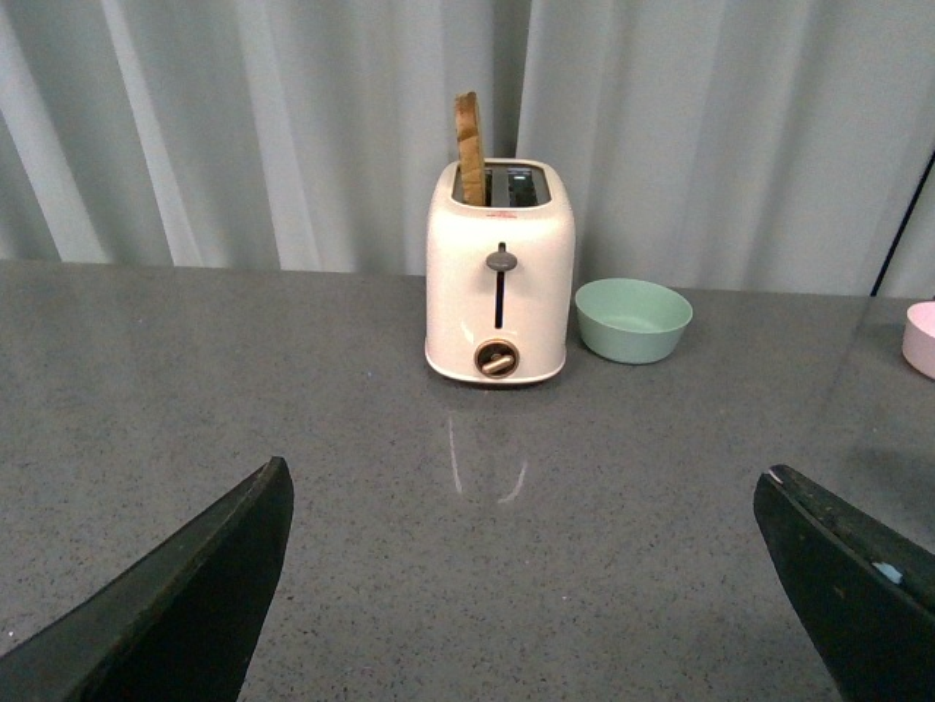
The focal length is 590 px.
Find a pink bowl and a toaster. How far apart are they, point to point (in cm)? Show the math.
Pink bowl: at (921, 318), depth: about 62.0 cm
Toaster: at (501, 256), depth: about 45.1 cm
Difference across the image: about 46.2 cm
Depth difference = 62.0 - 45.1 = 16.9 cm
Total distance = sqrt(difference across the image^2 + depth difference^2) = sqrt(46.2^2 + 16.9^2) = 49.2 cm
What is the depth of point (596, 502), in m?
0.43
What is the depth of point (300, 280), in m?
0.76
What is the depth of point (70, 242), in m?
0.77
